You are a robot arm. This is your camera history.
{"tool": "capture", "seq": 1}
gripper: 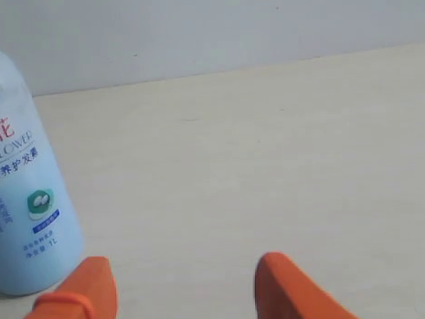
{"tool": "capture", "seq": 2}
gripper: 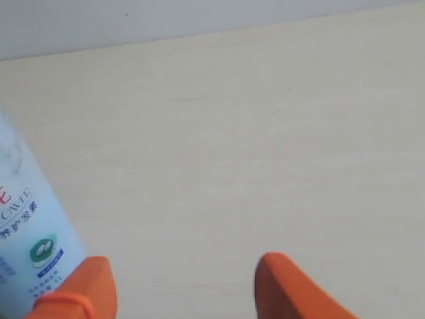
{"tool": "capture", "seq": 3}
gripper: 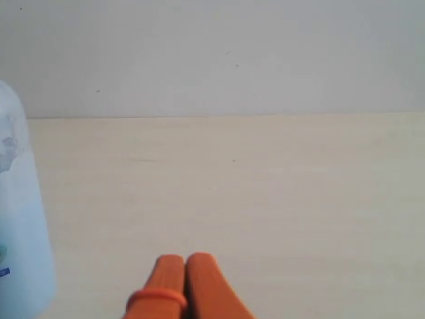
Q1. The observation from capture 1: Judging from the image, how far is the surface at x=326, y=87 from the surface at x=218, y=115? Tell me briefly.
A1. Around 15.0 cm, point to point.

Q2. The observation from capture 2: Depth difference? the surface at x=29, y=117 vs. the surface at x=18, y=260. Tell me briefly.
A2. 25.8 cm, approximately.

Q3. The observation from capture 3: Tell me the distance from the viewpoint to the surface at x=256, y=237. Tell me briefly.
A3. That's 45.4 cm.

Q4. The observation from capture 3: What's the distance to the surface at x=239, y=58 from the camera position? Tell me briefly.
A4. The camera is 66.8 cm from the surface at x=239, y=58.

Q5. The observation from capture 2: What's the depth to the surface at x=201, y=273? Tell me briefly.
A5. About 38.4 cm.

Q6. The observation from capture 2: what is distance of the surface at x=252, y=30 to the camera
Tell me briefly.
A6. The camera is 62.5 cm from the surface at x=252, y=30.

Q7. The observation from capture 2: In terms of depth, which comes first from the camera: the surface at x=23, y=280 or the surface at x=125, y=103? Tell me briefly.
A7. The surface at x=23, y=280 is closer.

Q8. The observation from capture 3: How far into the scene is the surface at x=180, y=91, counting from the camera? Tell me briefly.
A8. Its depth is about 68.7 cm.

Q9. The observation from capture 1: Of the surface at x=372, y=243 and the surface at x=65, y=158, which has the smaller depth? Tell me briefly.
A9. The surface at x=372, y=243 is the nearer one.

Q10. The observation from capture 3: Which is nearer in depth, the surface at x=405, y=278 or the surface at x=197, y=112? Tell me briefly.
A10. That would be the surface at x=405, y=278.

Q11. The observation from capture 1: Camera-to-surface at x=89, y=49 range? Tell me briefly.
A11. The surface at x=89, y=49 sits about 66.5 cm away.

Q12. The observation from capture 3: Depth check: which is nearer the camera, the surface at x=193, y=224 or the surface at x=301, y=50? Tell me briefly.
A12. Looks like the surface at x=193, y=224.

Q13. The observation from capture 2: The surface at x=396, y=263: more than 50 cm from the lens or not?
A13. No

